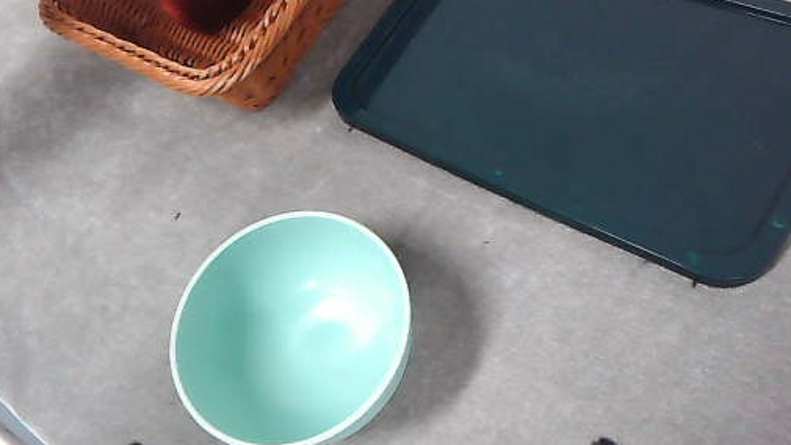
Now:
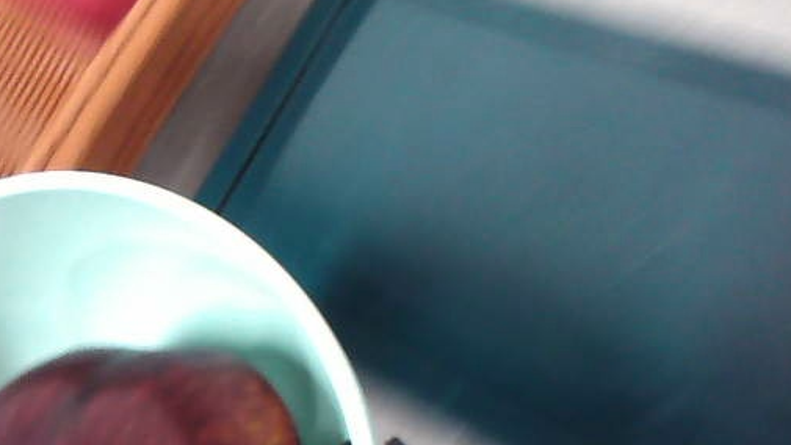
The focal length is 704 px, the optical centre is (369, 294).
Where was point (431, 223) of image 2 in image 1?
[501, 77]
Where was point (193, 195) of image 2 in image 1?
[347, 61]
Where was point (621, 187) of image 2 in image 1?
[623, 57]
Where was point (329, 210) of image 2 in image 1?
[436, 70]
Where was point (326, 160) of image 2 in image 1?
[437, 41]
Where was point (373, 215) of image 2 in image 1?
[464, 72]
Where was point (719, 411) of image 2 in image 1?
[664, 178]
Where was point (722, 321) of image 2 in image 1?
[674, 131]
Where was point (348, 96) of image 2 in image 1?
[455, 3]
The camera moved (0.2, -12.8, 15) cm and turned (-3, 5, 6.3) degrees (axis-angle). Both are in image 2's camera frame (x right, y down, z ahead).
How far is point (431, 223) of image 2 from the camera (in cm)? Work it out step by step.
Match in image 1: (501, 77)
Lens distortion: small
With the camera's turn undone = (501, 77) rotated by (3, -5, -6.3) degrees = (414, 29)
Shift in y = 29 - 223 = -194 px
Pixels from centre = 29 - 294 = -265 px
Depth = (focal length × move down - pixels from centre × move ahead) / shift = (704 × (-12.8) - (-265) × 15) / (-194) = (-9011.2 - (-3975)) / (-194) = -5036.2 / (-194) = 26.0 cm
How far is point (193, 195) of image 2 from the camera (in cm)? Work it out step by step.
Match in image 1: (347, 61)
Lens distortion: small
With the camera's turn undone = (347, 61) rotated by (3, -5, -6.3) degrees = (256, 25)
Shift in y = 25 - 195 = -170 px
Pixels from centre = 25 - 294 = -269 px
Depth = (focal length × move down - pixels from centre × move ahead) / shift = (704 × (-12.8) - (-269) × 15) / (-170) = (-9011.2 - (-4035)) / (-170) = -4976.2 / (-170) = 29.3 cm
